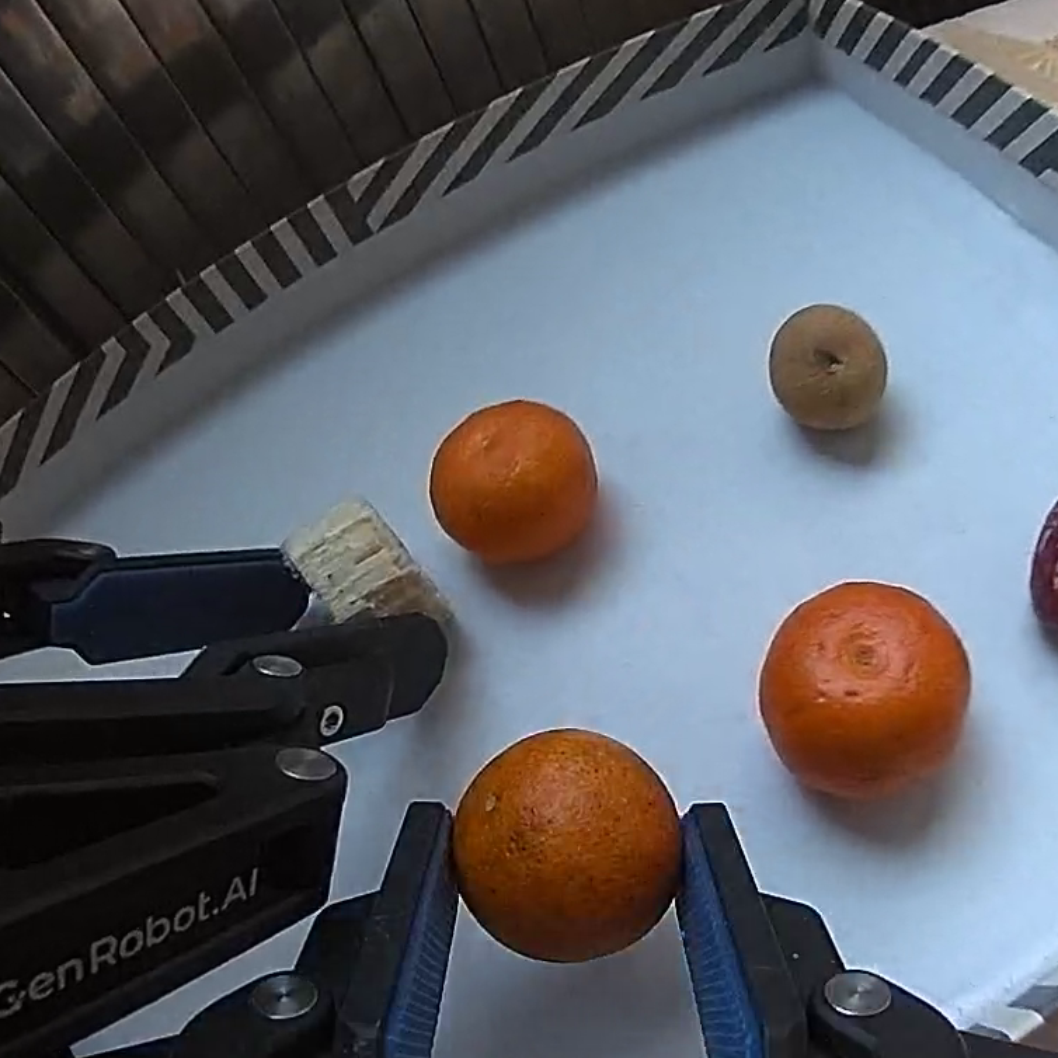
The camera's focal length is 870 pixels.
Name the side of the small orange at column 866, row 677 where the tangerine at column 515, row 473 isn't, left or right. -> right
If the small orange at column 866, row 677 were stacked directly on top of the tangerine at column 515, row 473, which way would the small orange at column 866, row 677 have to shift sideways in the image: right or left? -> left
